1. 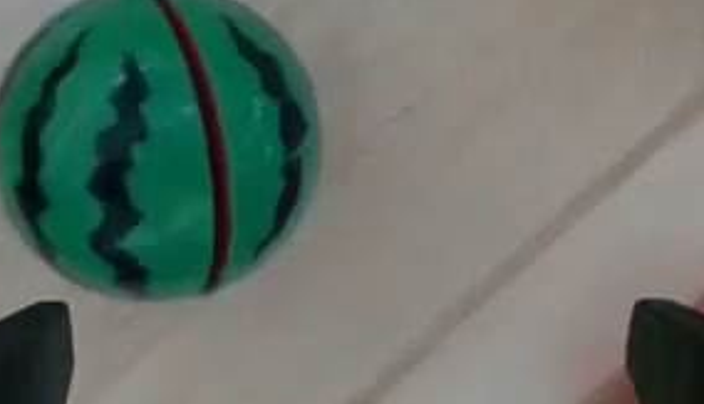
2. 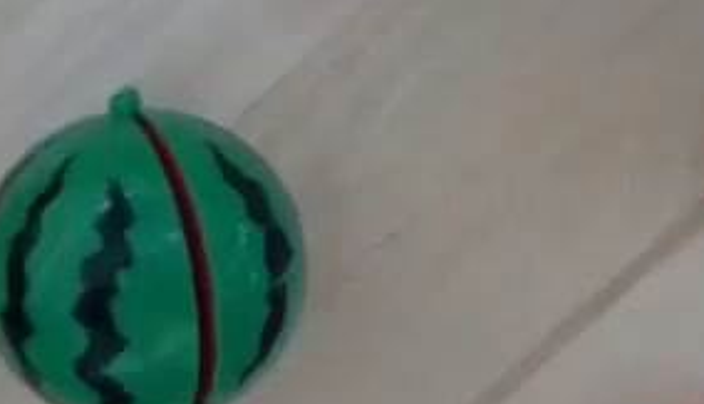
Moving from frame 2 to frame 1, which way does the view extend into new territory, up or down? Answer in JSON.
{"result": "down"}
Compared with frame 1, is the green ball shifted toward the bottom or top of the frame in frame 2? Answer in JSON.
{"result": "bottom"}
